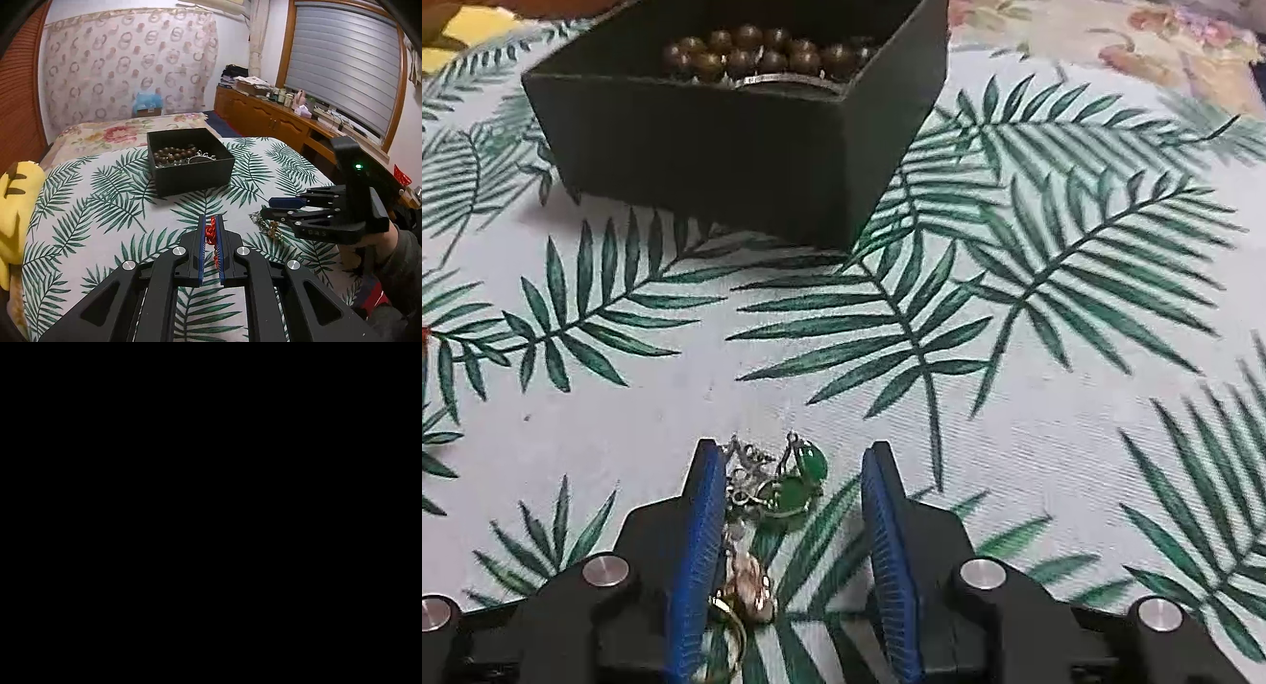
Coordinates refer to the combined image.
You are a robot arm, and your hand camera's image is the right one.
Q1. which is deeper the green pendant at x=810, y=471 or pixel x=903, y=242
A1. Pixel x=903, y=242 is farther.

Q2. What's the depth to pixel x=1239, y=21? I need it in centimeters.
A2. About 145.2 centimeters from the camera.

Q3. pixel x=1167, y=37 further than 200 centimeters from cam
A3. no

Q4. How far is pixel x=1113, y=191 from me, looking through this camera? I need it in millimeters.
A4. Somewhere near 205 millimeters.

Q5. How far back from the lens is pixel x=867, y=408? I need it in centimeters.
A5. Around 15.5 centimeters.

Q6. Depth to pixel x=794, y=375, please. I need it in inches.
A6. It's about 6.4 inches away.

